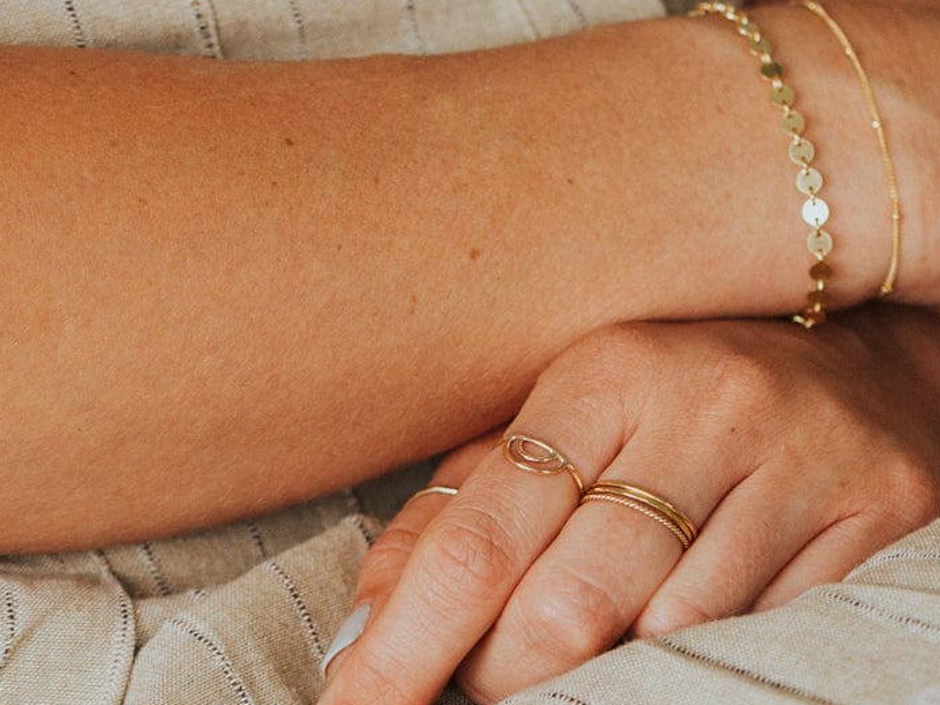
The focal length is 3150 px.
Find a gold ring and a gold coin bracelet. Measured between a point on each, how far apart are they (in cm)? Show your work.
Gold ring: pixel (646, 507), depth ≈ 54.1 cm
Gold coin bracelet: pixel (795, 155), depth ≈ 57.7 cm
Gap across the image ≈ 6.8 cm
Depth gap = 57.7 - 54.1 = 3.6 cm
Distance = √(gap across the image² + depth gap²) = √(6.8² + 3.6²) = 7.7 cm
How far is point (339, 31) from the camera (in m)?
0.596
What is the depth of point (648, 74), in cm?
57.7
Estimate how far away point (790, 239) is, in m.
0.577
